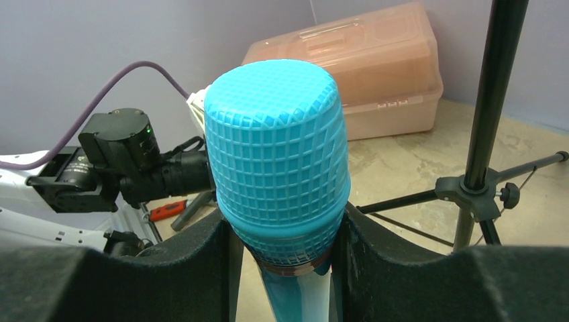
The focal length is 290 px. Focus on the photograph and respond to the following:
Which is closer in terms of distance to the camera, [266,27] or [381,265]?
[381,265]

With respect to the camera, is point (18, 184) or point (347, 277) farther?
point (18, 184)

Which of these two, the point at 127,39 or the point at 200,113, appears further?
the point at 127,39

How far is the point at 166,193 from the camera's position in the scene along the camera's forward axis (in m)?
0.364

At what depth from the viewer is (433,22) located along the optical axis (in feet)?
2.008

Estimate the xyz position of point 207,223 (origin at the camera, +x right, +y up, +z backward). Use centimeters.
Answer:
(-2.8, -2.0, -9.9)

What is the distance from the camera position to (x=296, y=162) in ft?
0.241

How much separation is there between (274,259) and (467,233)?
357 mm

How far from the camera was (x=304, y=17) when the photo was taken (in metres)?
0.881

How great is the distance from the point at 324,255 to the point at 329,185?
36mm

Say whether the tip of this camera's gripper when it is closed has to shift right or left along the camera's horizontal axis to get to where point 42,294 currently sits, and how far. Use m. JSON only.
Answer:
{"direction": "left", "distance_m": 0.025}

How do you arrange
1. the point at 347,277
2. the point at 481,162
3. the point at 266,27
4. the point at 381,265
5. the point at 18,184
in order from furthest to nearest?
the point at 266,27 → the point at 18,184 → the point at 481,162 → the point at 347,277 → the point at 381,265

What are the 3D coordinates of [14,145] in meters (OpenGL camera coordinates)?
(-0.563, 0.042, -0.589)

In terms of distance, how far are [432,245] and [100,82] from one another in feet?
2.419

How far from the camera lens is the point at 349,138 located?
2.226ft

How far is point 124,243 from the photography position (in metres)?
0.519

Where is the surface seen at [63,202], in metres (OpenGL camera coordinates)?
(-0.268, -0.044, -0.341)

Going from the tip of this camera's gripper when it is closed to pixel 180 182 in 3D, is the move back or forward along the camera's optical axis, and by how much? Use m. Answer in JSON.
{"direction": "forward", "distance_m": 0.207}

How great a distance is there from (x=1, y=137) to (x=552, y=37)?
3.359 ft

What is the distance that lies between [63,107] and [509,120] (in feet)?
3.036

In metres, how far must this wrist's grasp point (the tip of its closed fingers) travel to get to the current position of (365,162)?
0.514

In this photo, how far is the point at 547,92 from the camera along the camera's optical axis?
528mm

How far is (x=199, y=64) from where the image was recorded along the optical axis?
2.457ft

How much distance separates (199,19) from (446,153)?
63.9 cm

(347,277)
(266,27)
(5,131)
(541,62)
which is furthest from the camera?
(266,27)

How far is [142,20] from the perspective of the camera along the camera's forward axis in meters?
0.632

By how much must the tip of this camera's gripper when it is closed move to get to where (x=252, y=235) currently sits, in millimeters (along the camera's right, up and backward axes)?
(-10, -6, 61)
